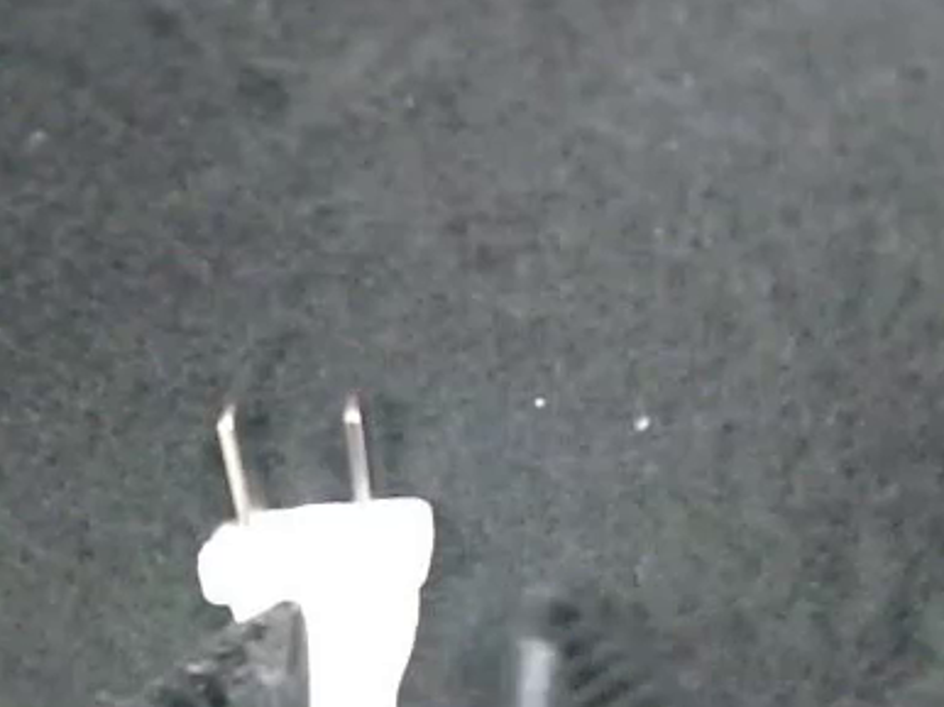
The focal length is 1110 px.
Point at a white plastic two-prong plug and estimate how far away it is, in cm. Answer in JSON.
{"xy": [346, 558], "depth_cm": 12.1}
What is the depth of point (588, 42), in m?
0.11
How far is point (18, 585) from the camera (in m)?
0.12
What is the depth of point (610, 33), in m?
0.11
